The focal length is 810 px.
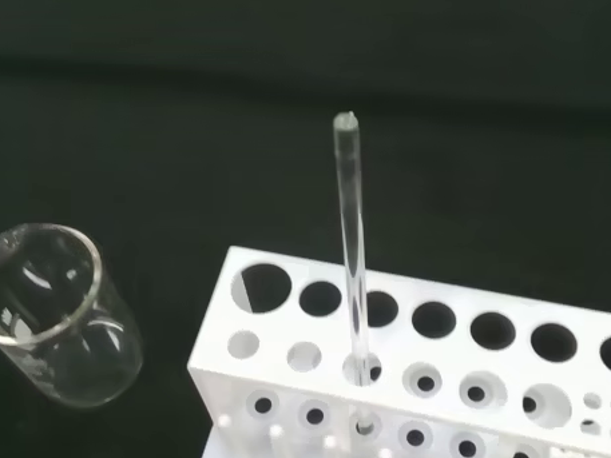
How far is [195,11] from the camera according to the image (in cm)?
65.3

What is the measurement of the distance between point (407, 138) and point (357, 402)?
246 millimetres

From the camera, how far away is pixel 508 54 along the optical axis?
1.990 feet

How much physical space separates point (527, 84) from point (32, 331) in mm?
374

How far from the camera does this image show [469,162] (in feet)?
1.815

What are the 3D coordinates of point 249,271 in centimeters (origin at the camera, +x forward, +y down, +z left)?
(43.2, 2.3, 3.0)

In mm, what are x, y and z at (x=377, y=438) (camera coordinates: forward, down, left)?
(447, 115, -40)

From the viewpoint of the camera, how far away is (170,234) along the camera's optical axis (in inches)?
21.13

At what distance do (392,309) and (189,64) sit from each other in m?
0.297

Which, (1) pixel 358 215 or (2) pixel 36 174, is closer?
(1) pixel 358 215

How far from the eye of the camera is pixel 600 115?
569 millimetres

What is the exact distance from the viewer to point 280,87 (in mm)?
603

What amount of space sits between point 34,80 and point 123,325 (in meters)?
0.254

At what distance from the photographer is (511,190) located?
0.539 m

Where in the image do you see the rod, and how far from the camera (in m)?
(354,262), 0.314 m

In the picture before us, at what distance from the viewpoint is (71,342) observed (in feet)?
1.350

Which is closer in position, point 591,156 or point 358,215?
point 358,215

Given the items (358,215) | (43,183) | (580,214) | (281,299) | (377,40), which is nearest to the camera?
(358,215)
